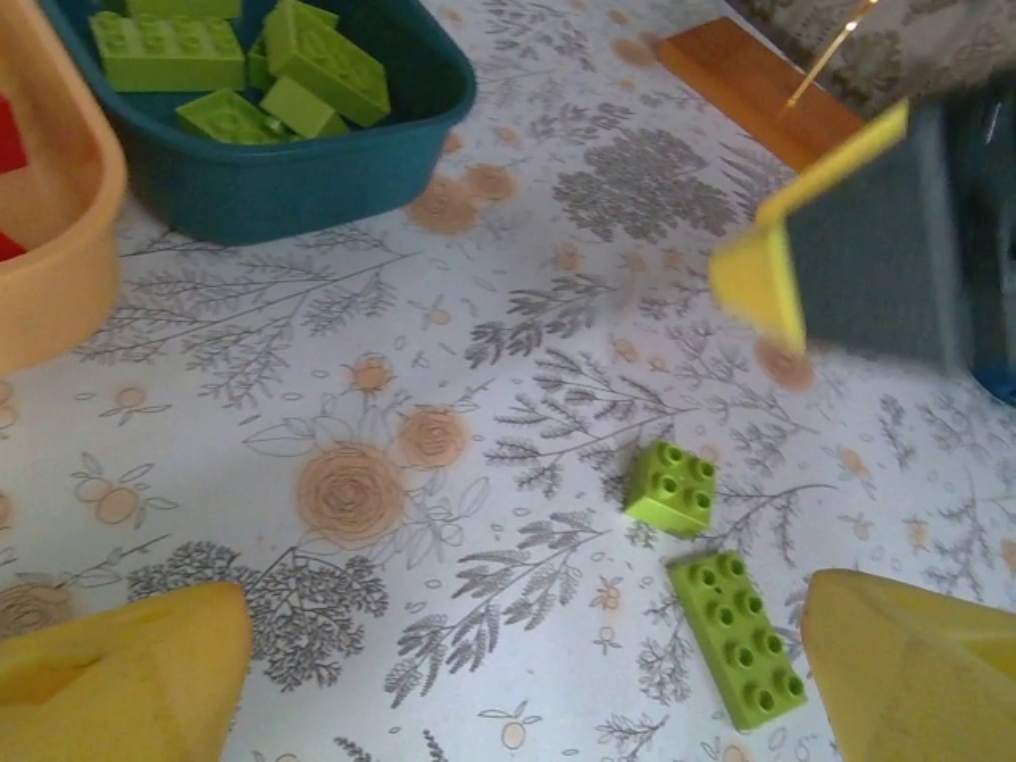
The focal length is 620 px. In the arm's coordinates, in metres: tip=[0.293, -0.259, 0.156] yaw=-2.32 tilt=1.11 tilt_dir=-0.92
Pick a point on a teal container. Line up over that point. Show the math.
Teal container: pixel (318, 169)
Spot straight below the gripper: (387, 727)
Gap right in the picture: about -0.060 m
Gap up in the picture: about 0.192 m
Picture right, in the arm's axes = (cos(yaw), sin(yaw)) = (cos(-2.32), sin(-2.32)) = (-0.681, -0.732)
Picture up, in the arm's axes = (-sin(yaw), cos(yaw)) = (0.732, -0.681)
Move = gap right * picture right + gap up * picture up = -0.060 * (-0.681, -0.732) + 0.192 * (0.732, -0.681) = (0.181, -0.087) m
Goal = tip + move = (0.293, -0.259) + (0.181, -0.087) = (0.474, -0.346) m
Length of the move = sqrt(0.181^2 + (-0.087)^2) = 0.201 m
Lined up before moving (within 0.02 m)? 0.201 >= 0.02, so no
